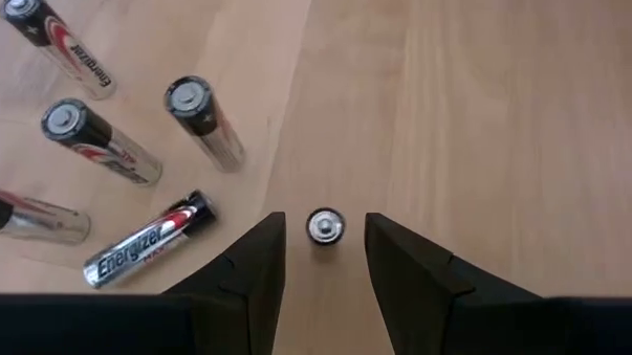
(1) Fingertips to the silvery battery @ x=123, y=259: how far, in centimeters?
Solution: 7.7 centimeters.
